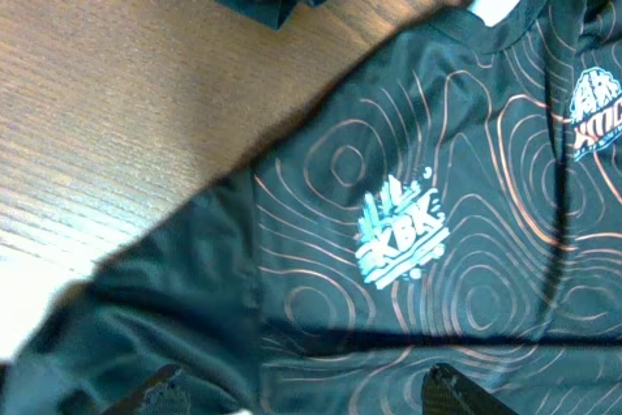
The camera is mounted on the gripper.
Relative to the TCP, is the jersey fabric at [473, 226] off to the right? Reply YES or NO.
YES
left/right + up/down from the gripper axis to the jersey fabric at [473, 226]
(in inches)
right by 4.6, down by 2.1
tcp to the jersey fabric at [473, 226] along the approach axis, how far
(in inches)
7.9
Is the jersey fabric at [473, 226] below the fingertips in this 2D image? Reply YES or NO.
NO
